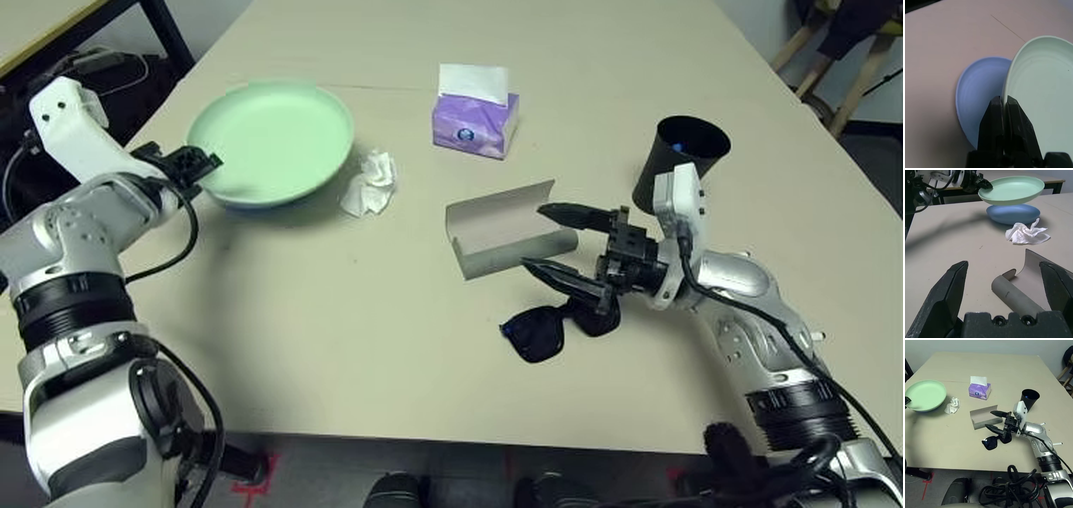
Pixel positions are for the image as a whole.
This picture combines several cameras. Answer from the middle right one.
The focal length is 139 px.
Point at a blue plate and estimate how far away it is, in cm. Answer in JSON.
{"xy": [1013, 213], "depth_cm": 52.8}
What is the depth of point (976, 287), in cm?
24.0
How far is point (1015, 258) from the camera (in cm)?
30.9
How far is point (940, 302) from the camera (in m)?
0.076
